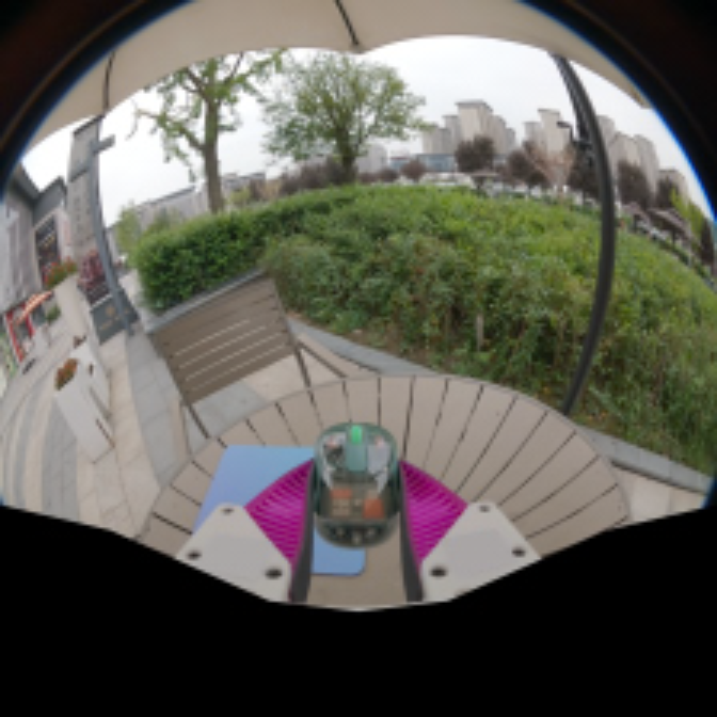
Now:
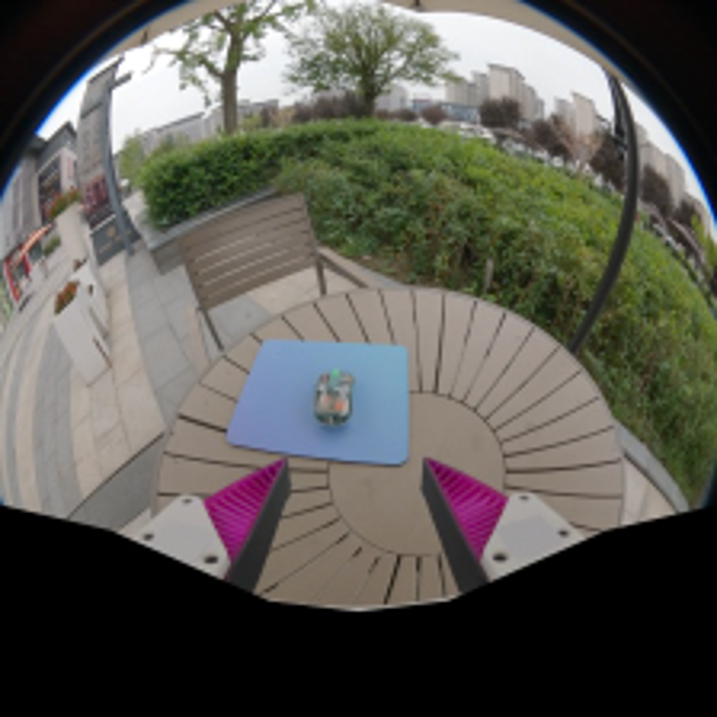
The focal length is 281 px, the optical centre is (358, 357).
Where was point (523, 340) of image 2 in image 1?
[504, 414]
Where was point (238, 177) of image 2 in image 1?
[227, 258]
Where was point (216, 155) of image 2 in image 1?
[203, 235]
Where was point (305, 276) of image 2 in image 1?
[299, 358]
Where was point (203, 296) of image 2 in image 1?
[186, 389]
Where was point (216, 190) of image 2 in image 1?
[206, 272]
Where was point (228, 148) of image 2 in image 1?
[215, 229]
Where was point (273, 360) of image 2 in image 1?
[235, 465]
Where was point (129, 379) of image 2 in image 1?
[132, 461]
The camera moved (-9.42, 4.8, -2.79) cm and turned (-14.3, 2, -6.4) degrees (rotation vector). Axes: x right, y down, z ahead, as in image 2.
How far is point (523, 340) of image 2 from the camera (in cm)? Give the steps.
In image 1: (504, 414)
Lens distortion: too large to triangulate
Depth ~ 49.7 cm
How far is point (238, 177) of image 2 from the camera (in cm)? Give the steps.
In image 1: (227, 258)
Lens distortion: too large to triangulate
Depth ~ 244.6 cm
